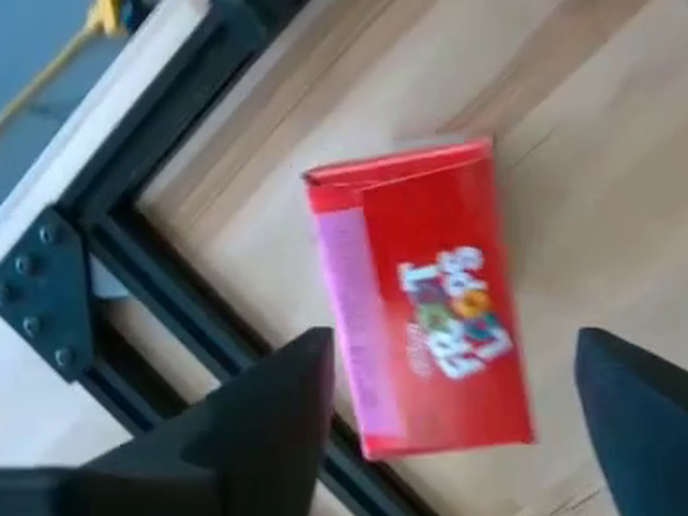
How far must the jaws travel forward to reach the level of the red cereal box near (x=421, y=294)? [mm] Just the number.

16

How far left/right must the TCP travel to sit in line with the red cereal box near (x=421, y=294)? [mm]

left: 8

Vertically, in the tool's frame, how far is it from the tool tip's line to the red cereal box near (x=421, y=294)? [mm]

up: 6

